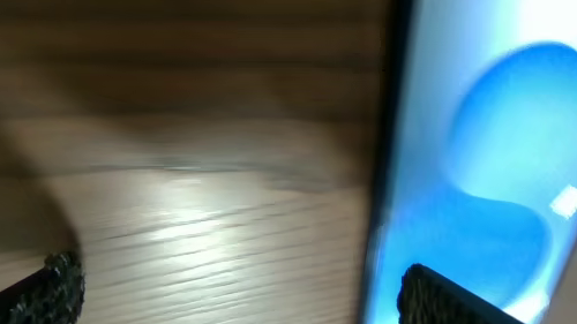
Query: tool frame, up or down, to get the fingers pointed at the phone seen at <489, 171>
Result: You'd move up.
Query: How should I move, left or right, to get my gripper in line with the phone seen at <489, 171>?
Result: Should be right.
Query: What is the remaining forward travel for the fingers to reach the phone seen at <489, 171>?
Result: About 2.1 cm.
